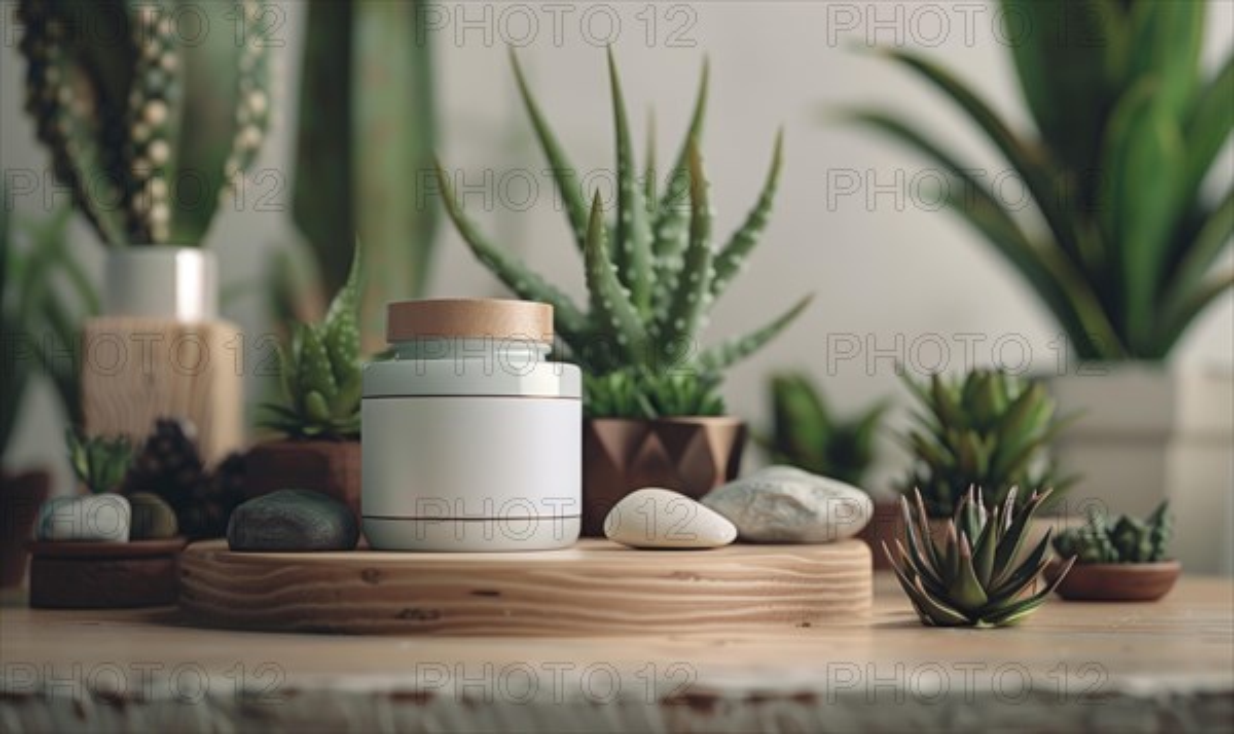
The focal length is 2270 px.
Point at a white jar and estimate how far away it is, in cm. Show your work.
Pixel: (472, 430)
Opposite edges: (467, 301), (474, 549)
Apparent size = √((474 − 467)² + (549 − 301)²) = 248 px
True size ≈ 9.1 cm
Depth = focal length × true size ÷ apparent size = 2270 × 9.1 ÷ 248 = 83.3 cm
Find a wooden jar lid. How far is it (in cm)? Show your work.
Pixel: (469, 319)
Opposite edges: (387, 319), (552, 319)
Apparent size = 552 − 387 = 165 px
True size ≈ 6.1 cm
Depth = focal length × true size ÷ apparent size = 2270 × 6.1 ÷ 165 = 83.9 cm
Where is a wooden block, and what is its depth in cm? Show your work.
Pixel: (531, 591)
Opposite edges: (186, 591), (870, 584)
Apparent size = √((870 − 186)² + (591 − 584)²) = 684 px
True size ≈ 24.2 cm
Depth = focal length × true size ÷ apparent size = 2270 × 24.2 ÷ 684 = 80.3 cm
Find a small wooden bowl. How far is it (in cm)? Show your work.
Pixel: (105, 574)
Opposite edges: (31, 576), (177, 570)
Apparent size = √((177 − 31)² + (576 − 570)²) = 146 px
True size ≈ 5.8 cm
Depth = focal length × true size ÷ apparent size = 2270 × 5.8 ÷ 146 = 90.2 cm
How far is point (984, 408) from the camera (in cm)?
97.0
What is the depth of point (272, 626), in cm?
81.7
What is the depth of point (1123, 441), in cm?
111.2
